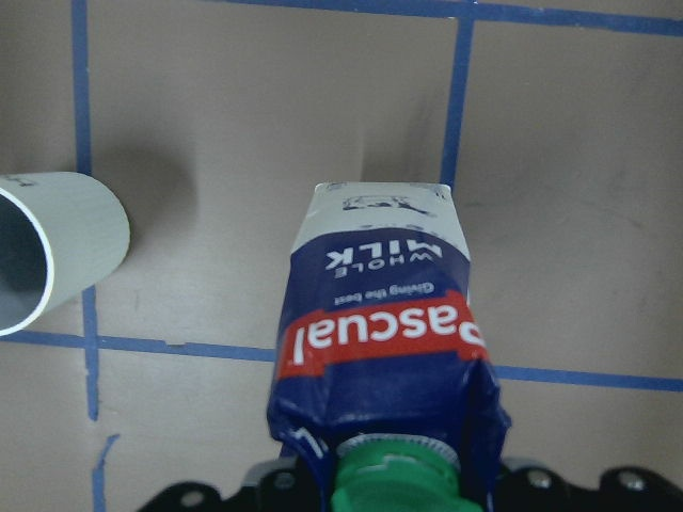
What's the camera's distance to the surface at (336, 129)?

About 0.320 meters

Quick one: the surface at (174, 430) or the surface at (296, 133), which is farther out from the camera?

The surface at (174, 430)

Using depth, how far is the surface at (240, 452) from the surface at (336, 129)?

About 0.249 meters

